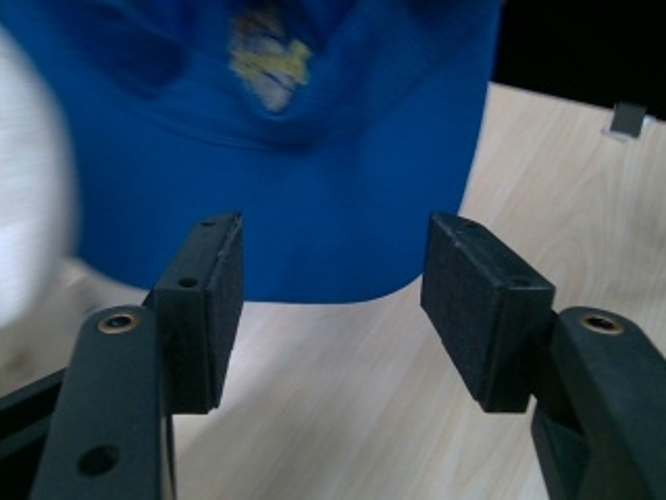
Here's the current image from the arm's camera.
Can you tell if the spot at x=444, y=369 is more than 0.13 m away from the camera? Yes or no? Yes
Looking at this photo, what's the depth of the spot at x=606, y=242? 0.294 m
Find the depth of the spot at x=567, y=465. 0.065 m
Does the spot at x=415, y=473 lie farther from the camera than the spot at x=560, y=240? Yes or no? No
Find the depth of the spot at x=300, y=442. 0.210 m
